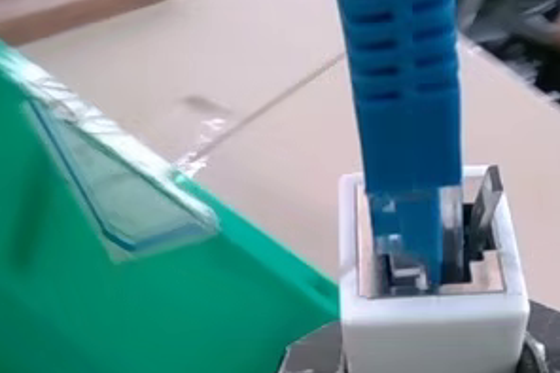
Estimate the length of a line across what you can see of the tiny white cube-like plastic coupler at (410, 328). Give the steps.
Actual span: about 1.8 cm
Endpoints: (343, 328), (525, 328)
Span in pixels = 525 - 343 = 182 px
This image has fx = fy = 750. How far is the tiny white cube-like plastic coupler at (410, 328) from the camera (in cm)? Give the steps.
Depth = focal length * actual span / span in pixels = 750 * 1.8 / 182 = 7.4 cm
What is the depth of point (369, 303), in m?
0.074
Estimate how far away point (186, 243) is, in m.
0.213
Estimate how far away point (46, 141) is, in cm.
21.5
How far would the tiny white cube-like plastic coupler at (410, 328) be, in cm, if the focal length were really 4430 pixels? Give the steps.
Depth = focal length * actual span / span in pixels = 4430 * 1.8 / 182 = 43.8 cm
